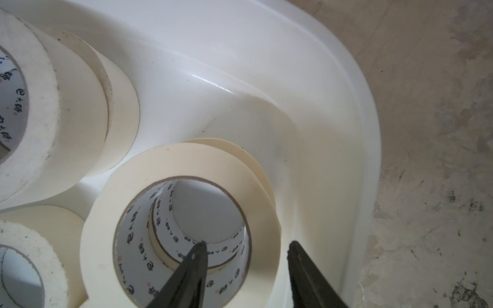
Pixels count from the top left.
- Tell me whether the cream masking-tape roll at (160, 165) is left or right of the end effector.
= left
- Question for the scene: gripper goes 3.9 cm ahead in its facing direction — is the cream masking-tape roll at (160, 165) still beyond it? Reply YES or NO.
= NO
- Looking through the gripper camera, what's the vertical distance between the gripper's aim line and the cream masking-tape roll at (160, 165), in centimeters? Count up as positive.
= +4
